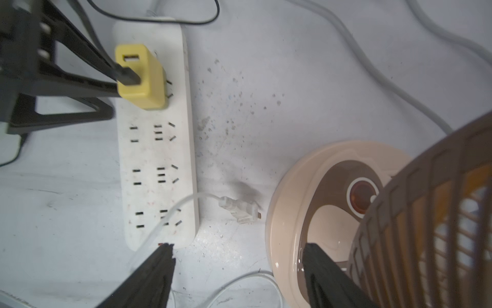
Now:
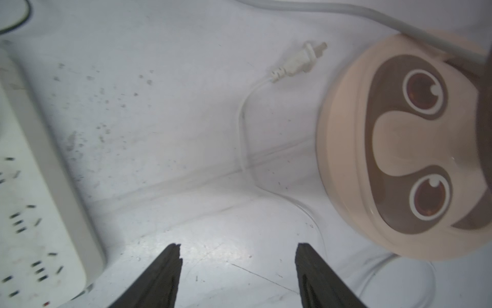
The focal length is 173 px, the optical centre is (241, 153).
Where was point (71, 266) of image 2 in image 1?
[187, 224]
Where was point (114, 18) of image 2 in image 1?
[269, 41]
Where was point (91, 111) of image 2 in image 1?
[226, 106]
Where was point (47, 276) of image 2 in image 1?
[168, 223]
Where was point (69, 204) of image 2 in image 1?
[193, 174]
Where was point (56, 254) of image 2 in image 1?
[180, 210]
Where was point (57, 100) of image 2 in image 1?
[203, 87]
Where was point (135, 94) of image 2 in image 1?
[264, 107]
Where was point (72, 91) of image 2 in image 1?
[218, 85]
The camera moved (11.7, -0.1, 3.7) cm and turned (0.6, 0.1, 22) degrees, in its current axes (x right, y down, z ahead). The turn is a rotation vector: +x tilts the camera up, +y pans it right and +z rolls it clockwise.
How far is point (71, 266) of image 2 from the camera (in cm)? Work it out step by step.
Same point in image 1: (187, 224)
Lens distortion: small, but non-square pixels can throw off triangulation
Estimated depth ≈ 14.5 cm
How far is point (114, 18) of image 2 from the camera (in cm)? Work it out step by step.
Same point in image 1: (269, 41)
Lens distortion: small, but non-square pixels can throw off triangulation
Estimated depth ≈ 18.1 cm
